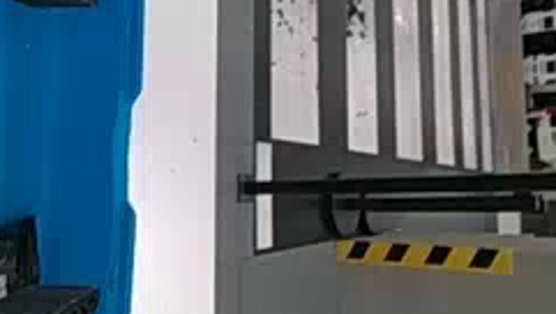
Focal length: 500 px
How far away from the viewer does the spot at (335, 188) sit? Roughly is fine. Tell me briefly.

Relative to the camera, the spot at (335, 188) sits at a depth of 163cm.

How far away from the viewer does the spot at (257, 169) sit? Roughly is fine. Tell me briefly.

Relative to the camera, the spot at (257, 169) sits at a depth of 192cm.

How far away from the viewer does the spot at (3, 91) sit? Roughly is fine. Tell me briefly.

Relative to the camera, the spot at (3, 91) sits at a depth of 36cm.

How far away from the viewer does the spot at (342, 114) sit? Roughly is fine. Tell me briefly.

Relative to the camera, the spot at (342, 114) sits at a depth of 259cm.

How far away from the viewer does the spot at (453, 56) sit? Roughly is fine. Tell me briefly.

Relative to the camera, the spot at (453, 56) sits at a depth of 468cm.

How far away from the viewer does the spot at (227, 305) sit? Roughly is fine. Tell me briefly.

Relative to the camera, the spot at (227, 305) sits at a depth of 173cm.

